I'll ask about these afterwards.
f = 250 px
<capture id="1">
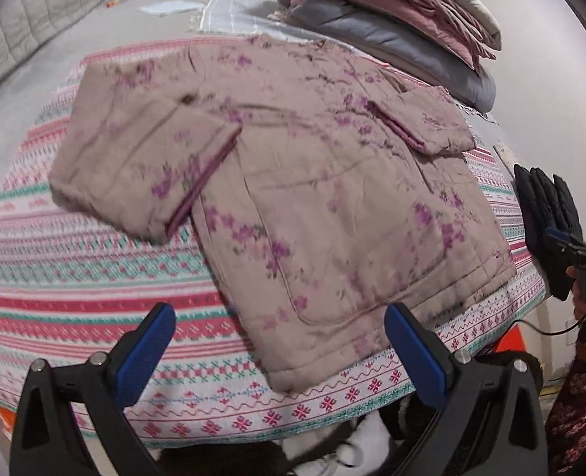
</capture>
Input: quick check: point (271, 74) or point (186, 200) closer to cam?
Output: Point (186, 200).
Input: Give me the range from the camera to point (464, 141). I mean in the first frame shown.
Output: Approximately 41.4 cm.
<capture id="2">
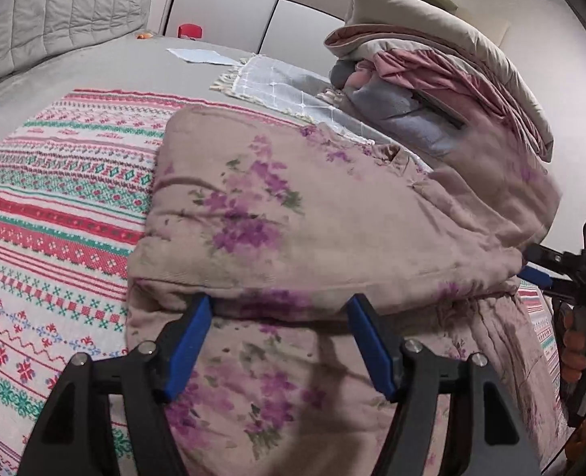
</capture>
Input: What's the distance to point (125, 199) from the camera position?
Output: Approximately 17.2 cm.
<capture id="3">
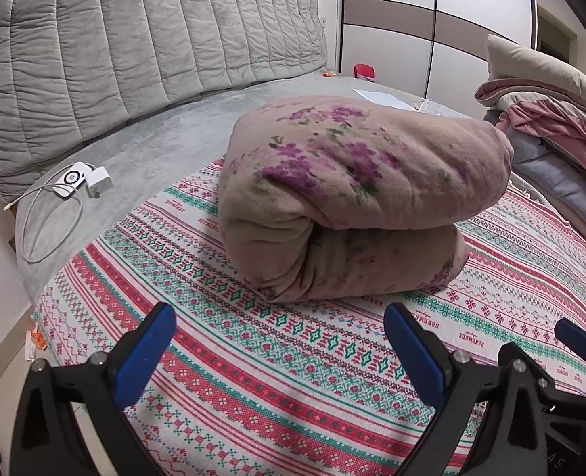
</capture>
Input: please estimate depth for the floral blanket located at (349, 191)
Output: Approximately 16.7 cm.
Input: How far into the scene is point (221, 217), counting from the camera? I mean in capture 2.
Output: Approximately 13.1 cm.
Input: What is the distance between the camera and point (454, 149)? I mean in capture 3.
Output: Approximately 15.4 cm.
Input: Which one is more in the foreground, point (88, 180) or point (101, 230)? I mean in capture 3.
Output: Point (101, 230).
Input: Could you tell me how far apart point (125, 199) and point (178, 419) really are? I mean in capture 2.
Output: Approximately 17.3 cm.
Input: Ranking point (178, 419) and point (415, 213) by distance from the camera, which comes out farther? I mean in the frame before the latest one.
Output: Point (415, 213).
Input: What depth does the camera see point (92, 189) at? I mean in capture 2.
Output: Approximately 16.3 cm.
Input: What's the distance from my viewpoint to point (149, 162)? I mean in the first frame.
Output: Approximately 22.0 cm.
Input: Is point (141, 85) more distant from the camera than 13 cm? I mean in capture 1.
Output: Yes.
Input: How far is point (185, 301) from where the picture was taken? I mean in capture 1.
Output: Approximately 20.7 cm.
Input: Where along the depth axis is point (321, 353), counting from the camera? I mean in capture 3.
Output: Approximately 22.2 cm.
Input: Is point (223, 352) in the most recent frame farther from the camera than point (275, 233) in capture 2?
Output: Yes.
